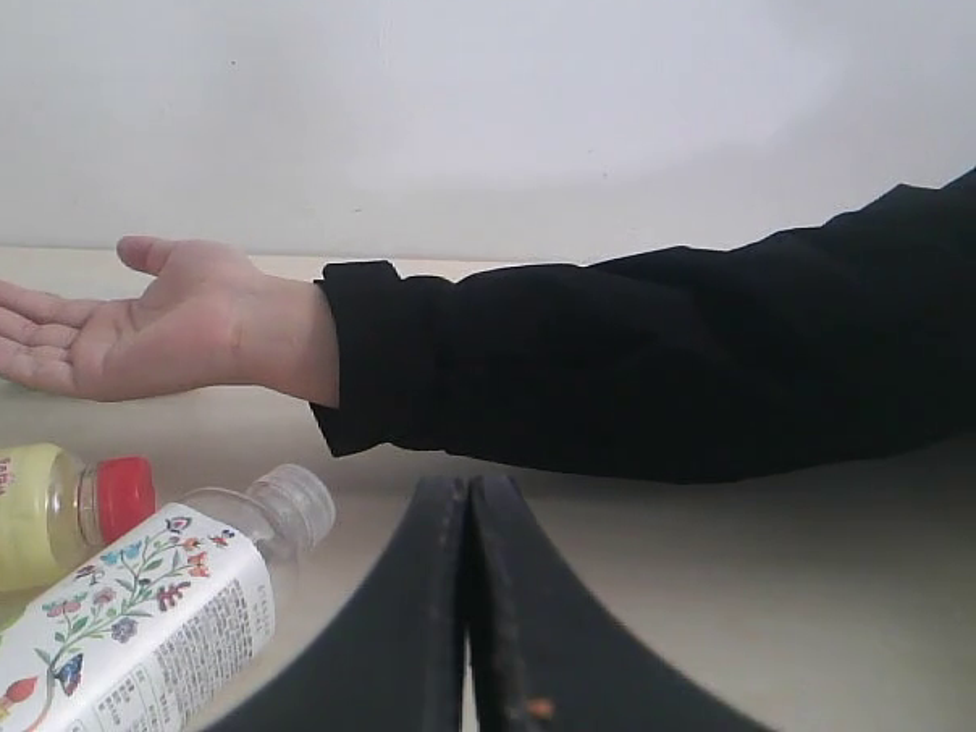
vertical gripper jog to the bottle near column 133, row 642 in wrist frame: 4.3 inches down.
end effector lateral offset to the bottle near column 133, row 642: 4.0 inches left.
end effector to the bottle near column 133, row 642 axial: 3.9 inches.
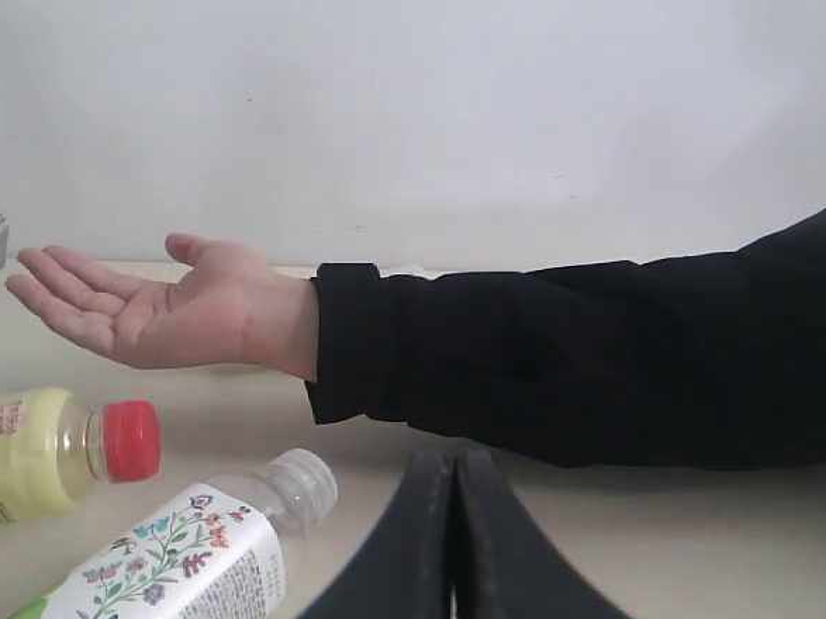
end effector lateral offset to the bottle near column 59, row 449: 7.0 inches left.
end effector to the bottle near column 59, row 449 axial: 7.2 inches.
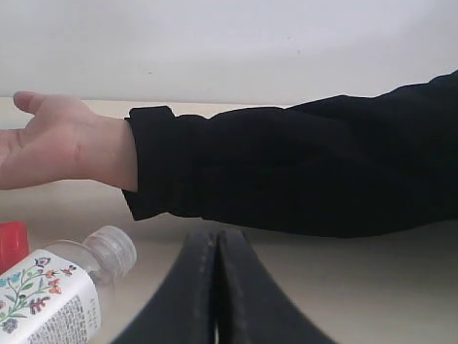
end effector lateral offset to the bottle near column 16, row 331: 4.0 inches left.
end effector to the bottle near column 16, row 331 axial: 4.0 inches.
